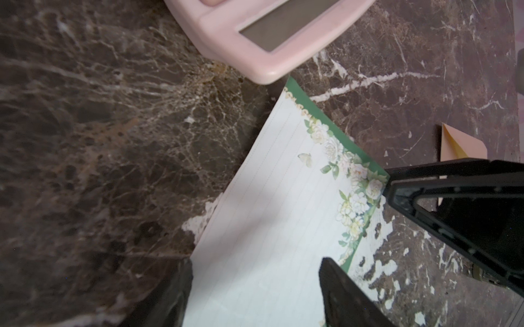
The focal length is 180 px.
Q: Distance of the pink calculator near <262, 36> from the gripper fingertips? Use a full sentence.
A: The pink calculator near <262, 36> lies roughly 10.4 cm from the fingertips.
